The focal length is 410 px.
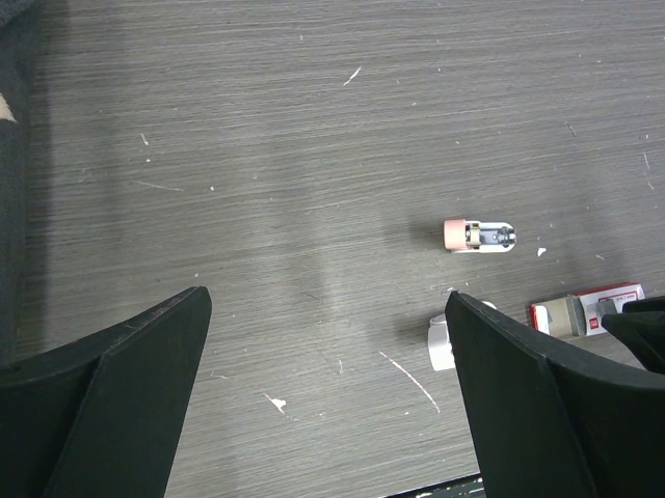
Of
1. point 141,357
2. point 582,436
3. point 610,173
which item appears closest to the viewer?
point 582,436

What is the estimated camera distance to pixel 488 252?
37.8cm

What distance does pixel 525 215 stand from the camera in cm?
38.6

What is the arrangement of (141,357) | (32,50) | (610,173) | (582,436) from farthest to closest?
(610,173)
(32,50)
(141,357)
(582,436)

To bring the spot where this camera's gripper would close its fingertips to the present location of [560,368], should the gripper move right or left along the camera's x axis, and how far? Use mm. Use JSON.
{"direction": "right", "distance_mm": 46}

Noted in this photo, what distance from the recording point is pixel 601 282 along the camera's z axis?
396 mm

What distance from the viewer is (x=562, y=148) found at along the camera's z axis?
39.6cm

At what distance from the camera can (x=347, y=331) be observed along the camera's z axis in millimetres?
354

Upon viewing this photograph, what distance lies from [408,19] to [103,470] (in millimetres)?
410

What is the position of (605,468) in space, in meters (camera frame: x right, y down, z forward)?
(0.045, 0.036, 0.066)

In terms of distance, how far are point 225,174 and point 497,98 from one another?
265 mm

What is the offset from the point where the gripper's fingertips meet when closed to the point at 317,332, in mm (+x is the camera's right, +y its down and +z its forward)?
(-11, 53, 200)

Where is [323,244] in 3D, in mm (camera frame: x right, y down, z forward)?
(-8, -6, 354)

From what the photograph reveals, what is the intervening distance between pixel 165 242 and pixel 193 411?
0.140 meters

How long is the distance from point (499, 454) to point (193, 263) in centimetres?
28.4

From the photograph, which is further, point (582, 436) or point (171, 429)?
point (171, 429)

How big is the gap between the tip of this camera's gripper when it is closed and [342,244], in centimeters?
20.8

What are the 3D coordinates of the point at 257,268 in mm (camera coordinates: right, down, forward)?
(-64, 15, 343)

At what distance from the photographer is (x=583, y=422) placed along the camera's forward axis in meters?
0.069

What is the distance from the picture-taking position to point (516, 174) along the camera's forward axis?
15.23 inches

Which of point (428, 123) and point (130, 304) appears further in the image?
point (428, 123)

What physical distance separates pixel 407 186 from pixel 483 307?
25.9 centimetres

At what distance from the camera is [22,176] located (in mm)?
265

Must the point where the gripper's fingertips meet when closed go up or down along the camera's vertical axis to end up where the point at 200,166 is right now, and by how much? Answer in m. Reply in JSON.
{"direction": "up", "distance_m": 0.087}

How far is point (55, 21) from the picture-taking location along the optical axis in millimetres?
324

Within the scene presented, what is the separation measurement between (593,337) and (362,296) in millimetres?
236
